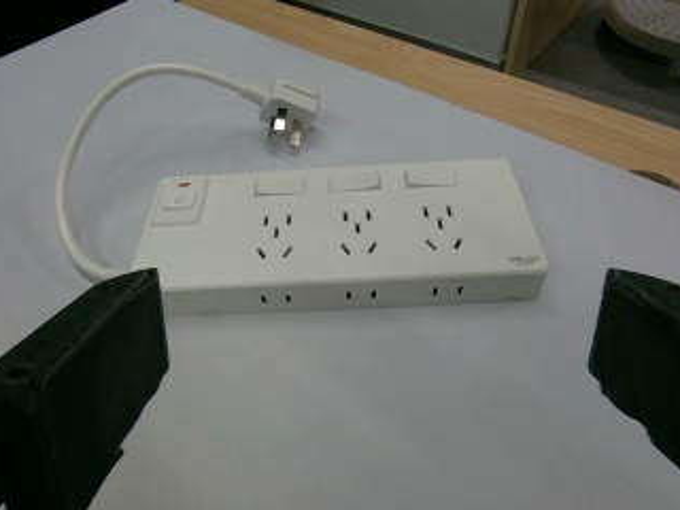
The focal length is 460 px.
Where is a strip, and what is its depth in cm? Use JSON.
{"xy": [343, 241], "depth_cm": 24.3}
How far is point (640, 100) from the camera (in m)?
1.373
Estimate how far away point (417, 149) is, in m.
0.325
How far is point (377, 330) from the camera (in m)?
0.236
